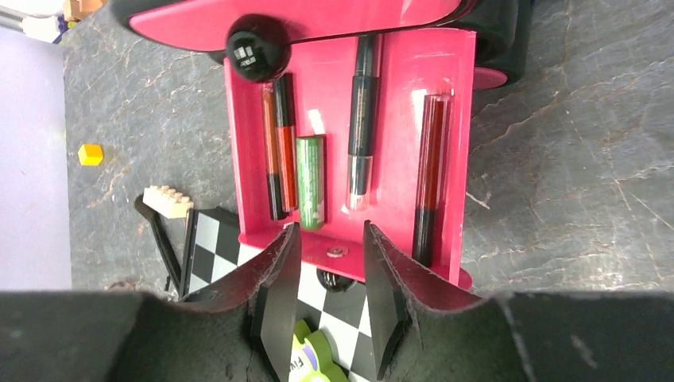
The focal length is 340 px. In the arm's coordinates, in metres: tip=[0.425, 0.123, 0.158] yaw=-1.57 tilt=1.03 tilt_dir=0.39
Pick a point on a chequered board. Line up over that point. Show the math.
Chequered board: pixel (333, 312)
Going straight down, the gripper lands at: (405, 221)
Offset right in the picture ≈ -0.071 m
Offset up in the picture ≈ -0.077 m
Picture right, in the arm's axes = (cos(yaw), sin(yaw)) = (cos(-1.57), sin(-1.57)) = (0.001, -1.000)
Picture up, in the arm's axes = (-sin(yaw), cos(yaw)) = (1.000, 0.001)
Move = offset right × picture right + offset up × picture up = -0.071 × (0.001, -1.000) + (-0.077) × (1.000, 0.001) = (-0.077, 0.071) m
New position = tip + move = (0.425, 0.123) + (-0.077, 0.071) = (0.348, 0.194) m
Length of the move = √((-0.077)² + 0.071²) = 0.105 m
Lined up before the move (within 0.02 m)? 0.105 ≥ 0.02, so no
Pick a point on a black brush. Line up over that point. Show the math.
Black brush: pixel (146, 211)
Going straight down, the gripper lands at: (405, 221)
Offset right in the picture ≈ -0.397 m
Offset up in the picture ≈ 0.001 m
Picture right, in the arm's axes = (cos(yaw), sin(yaw)) = (cos(-1.57), sin(-1.57)) = (0.001, -1.000)
Picture up, in the arm's axes = (-sin(yaw), cos(yaw)) = (1.000, 0.001)
Move = offset right × picture right + offset up × picture up = -0.397 × (0.001, -1.000) + 0.001 × (1.000, 0.001) = (0.001, 0.397) m
New position = tip + move = (0.425, 0.123) + (0.001, 0.397) = (0.426, 0.520) m
Length of the move = √(0.001² + 0.397²) = 0.397 m
Lined up before the move (within 0.02 m)? 0.397 ≥ 0.02, so no
